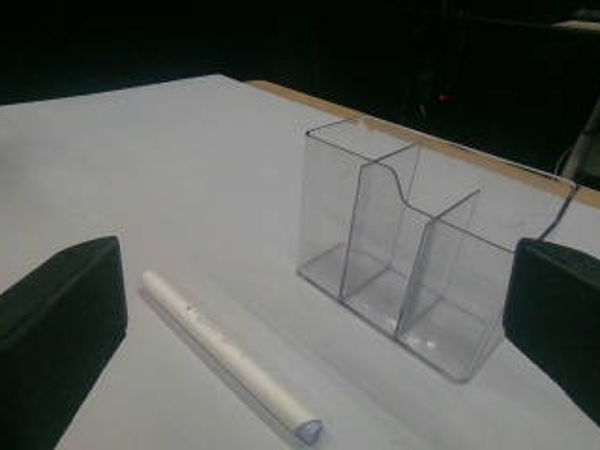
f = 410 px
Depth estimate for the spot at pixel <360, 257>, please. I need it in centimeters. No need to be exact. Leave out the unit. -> 24
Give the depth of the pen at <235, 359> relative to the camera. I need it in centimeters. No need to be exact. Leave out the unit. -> 21
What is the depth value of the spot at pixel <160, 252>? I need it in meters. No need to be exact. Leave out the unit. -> 0.29
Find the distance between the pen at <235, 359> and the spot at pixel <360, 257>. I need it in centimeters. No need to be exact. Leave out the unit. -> 9
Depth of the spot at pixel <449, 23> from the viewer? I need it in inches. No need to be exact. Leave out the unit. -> 47
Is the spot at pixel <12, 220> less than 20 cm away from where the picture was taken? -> nope
